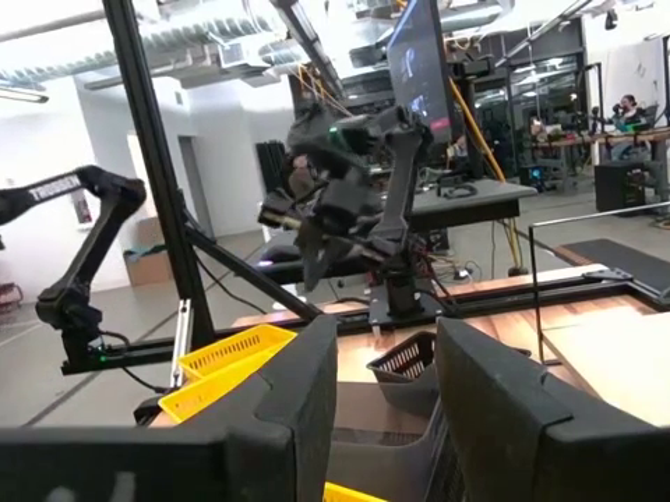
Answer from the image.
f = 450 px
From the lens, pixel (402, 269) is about 29.9 inches away.
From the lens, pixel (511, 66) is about 184.7 inches away.
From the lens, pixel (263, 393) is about 2.6 inches away.
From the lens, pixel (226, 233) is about 215.9 inches away.
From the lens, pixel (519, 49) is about 183.1 inches away.
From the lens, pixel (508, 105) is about 187.4 inches away.
